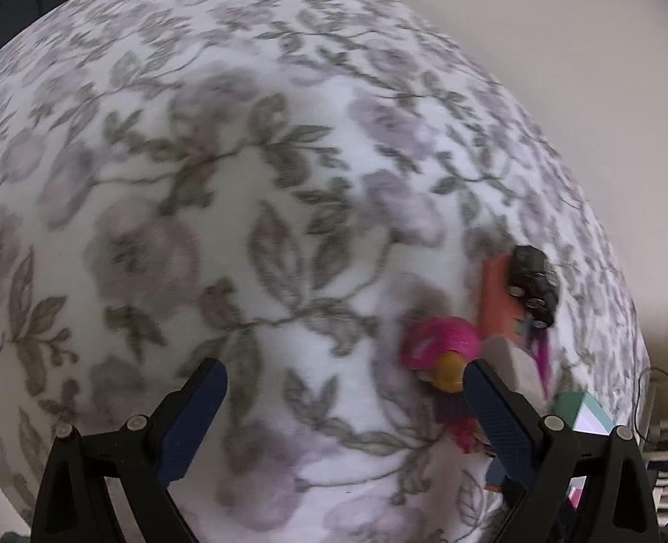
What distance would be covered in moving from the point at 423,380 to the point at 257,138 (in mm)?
177

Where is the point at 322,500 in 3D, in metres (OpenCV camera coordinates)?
(-0.007, 0.123, 0.122)

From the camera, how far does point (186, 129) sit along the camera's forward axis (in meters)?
0.152

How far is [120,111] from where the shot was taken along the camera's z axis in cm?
14.0

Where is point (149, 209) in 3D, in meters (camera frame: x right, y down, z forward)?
(-0.101, -0.034, 0.134)

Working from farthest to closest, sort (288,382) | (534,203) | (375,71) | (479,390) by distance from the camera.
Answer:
1. (534,203)
2. (375,71)
3. (288,382)
4. (479,390)

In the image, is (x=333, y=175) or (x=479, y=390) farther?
(x=333, y=175)

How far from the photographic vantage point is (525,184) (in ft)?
0.817

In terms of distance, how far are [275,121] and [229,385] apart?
161 mm

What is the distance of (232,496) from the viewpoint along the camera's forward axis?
10.9cm

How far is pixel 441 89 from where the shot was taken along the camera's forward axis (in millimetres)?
248

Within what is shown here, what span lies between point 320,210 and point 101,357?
14.5cm

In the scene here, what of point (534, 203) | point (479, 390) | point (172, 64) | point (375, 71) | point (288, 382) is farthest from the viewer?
point (534, 203)

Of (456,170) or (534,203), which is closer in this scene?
(456,170)

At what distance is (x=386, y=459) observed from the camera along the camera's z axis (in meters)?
0.139

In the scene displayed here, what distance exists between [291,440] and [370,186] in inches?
6.10

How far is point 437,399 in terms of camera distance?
142 mm

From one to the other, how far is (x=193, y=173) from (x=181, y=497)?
17.6cm

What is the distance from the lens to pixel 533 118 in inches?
12.46

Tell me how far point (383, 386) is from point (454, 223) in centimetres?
12.3

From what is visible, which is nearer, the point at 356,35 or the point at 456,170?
the point at 456,170

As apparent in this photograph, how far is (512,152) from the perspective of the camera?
0.258 m

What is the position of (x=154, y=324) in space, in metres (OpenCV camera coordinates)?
(-0.088, 0.025, 0.122)
